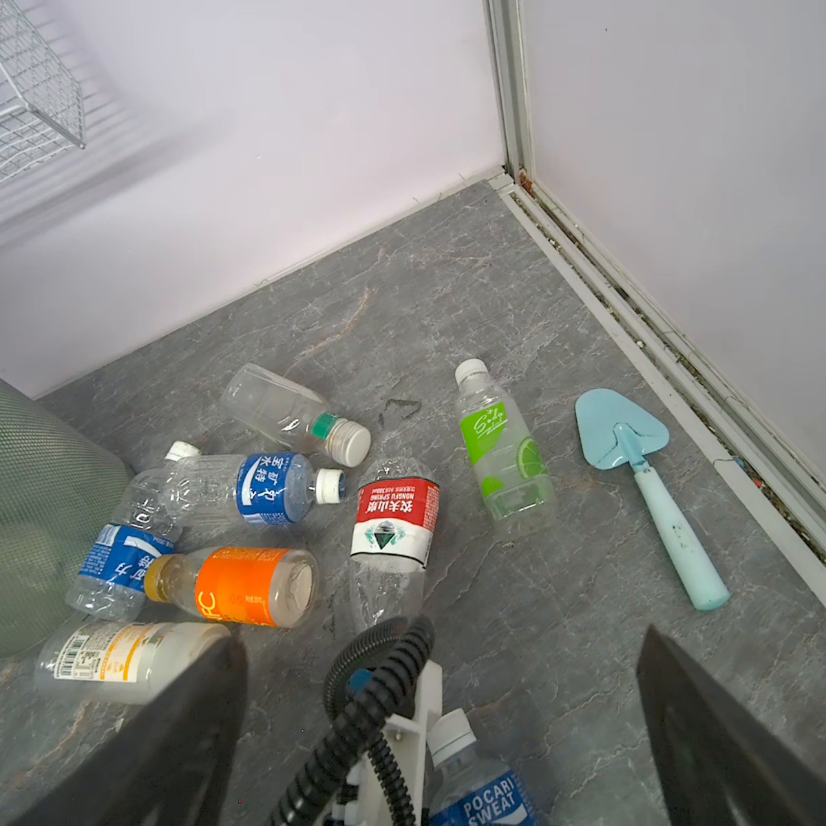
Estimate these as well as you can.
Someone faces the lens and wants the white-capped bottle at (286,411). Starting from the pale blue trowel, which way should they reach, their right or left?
right
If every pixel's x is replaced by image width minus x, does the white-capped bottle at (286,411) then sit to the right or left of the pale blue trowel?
right
